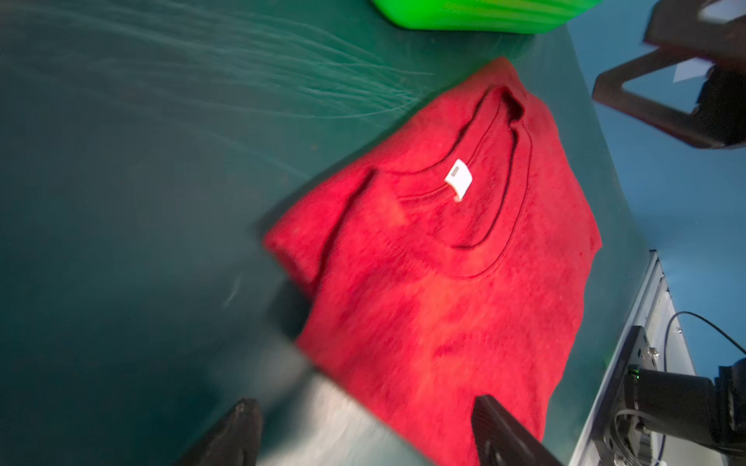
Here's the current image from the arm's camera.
The dark red t-shirt at (444, 287) — how far ahead of the fingertips along the approach axis? Use cm. Roughly is fine. Just the number. Answer: 7
Robot, how far are your fingertips from the green perforated plastic basket at (527, 16)? Use cm. Roughly is fine. Just the number. Answer: 31
what's the side-to-side gap from the fingers to the dark red t-shirt at (444, 287)
Use cm. Roughly is fine. Answer: 5 right
